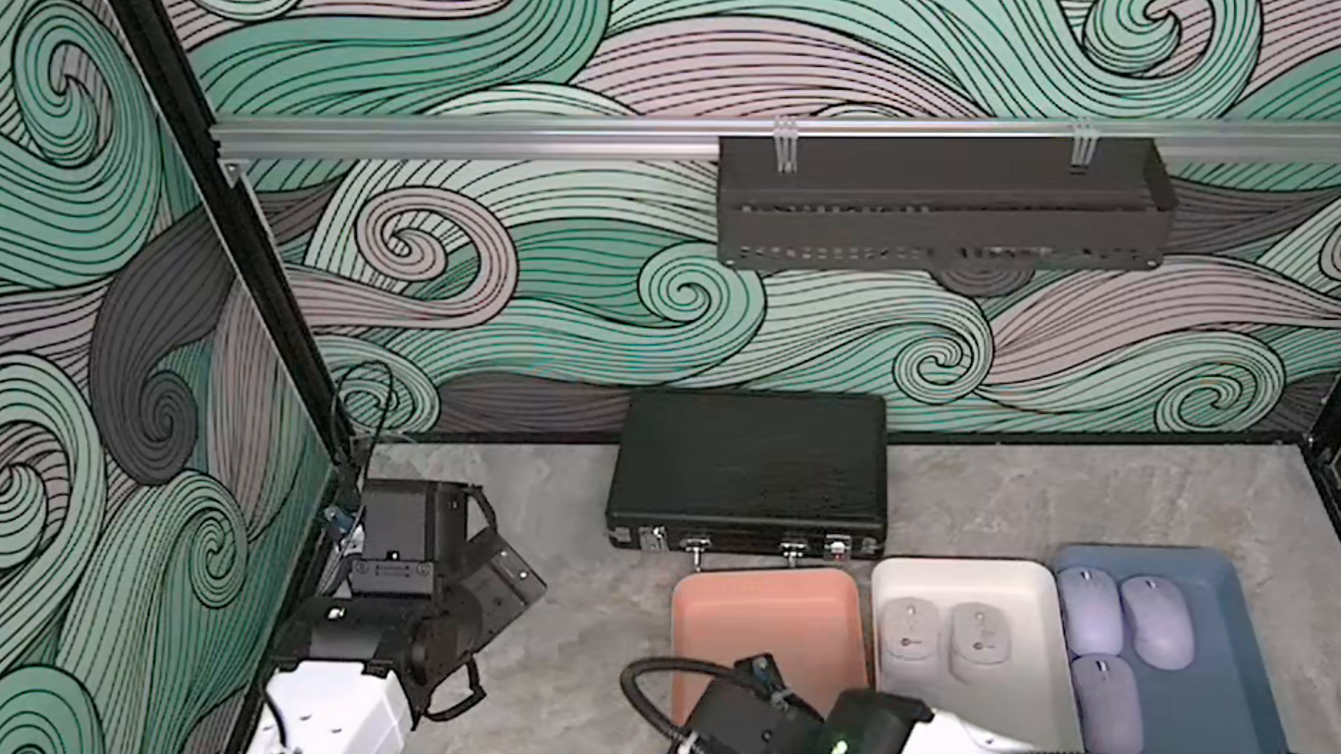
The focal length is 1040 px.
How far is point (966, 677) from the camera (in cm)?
100.6
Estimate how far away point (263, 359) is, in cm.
111.7
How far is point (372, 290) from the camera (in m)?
1.133
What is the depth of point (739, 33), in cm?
91.1
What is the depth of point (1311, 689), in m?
1.024
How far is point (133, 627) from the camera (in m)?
0.899
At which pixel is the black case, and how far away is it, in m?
(814, 467), 1.151 m
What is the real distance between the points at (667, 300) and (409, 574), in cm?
60.0
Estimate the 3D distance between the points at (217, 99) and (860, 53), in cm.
59.3
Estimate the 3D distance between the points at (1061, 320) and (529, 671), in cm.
69.2
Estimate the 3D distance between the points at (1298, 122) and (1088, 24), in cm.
23.3
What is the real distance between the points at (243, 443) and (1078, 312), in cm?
90.8
